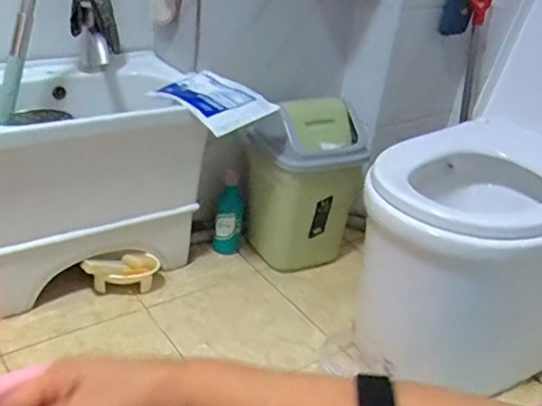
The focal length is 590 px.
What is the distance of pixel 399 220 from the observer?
1.001 m

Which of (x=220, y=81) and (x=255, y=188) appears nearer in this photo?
(x=220, y=81)

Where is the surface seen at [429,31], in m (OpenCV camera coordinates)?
(0.464, -0.503, 1.750)

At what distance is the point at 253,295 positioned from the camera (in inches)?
56.27

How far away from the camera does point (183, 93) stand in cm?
129.7

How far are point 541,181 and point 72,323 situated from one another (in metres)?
1.046

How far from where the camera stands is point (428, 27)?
1.743 meters

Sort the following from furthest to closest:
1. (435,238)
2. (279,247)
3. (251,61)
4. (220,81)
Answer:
(251,61) → (279,247) → (220,81) → (435,238)

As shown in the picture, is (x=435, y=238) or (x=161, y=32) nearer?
(x=435, y=238)

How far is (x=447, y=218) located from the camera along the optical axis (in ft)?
3.105

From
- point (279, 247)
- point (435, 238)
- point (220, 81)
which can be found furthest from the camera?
point (279, 247)

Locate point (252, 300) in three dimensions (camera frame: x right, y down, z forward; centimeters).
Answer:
(-4.6, 23.4, 141.0)

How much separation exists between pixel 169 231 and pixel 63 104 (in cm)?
40.6

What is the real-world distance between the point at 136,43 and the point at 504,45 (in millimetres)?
1067

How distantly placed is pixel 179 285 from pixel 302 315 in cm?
31.4

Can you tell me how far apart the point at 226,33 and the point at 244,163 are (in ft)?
1.315

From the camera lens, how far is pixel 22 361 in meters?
1.141

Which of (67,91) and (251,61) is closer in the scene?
(67,91)

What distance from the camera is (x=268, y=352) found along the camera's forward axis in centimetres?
124.0

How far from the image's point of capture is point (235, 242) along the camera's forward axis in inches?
63.54

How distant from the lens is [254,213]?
5.294 ft

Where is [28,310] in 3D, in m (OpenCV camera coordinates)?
(-0.547, 0.243, 1.291)

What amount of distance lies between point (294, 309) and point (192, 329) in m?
0.272
